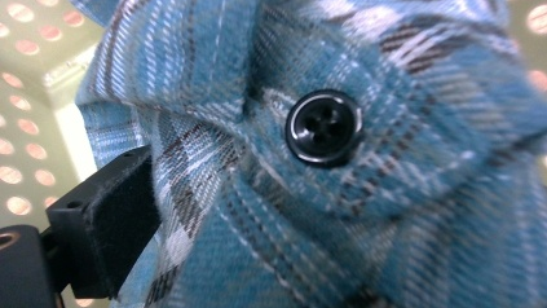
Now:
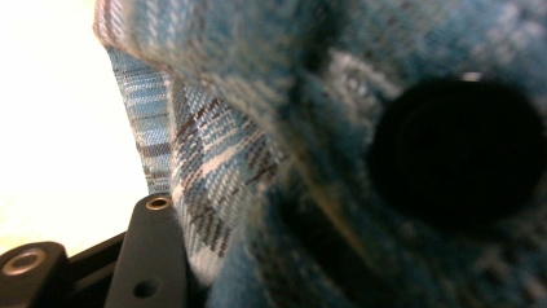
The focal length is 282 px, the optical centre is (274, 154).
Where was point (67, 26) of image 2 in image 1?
out of view
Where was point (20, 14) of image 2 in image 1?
out of view
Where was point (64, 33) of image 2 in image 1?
out of view
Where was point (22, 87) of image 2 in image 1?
out of view
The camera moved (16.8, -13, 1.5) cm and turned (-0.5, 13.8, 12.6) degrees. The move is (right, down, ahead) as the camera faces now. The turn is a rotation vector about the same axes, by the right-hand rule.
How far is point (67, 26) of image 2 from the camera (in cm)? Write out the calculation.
Same point in image 1: out of view, so can't triangulate
Estimated depth ~ 16.6 cm
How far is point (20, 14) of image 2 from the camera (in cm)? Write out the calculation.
Same point in image 1: out of view, so can't triangulate
Estimated depth ~ 16.7 cm
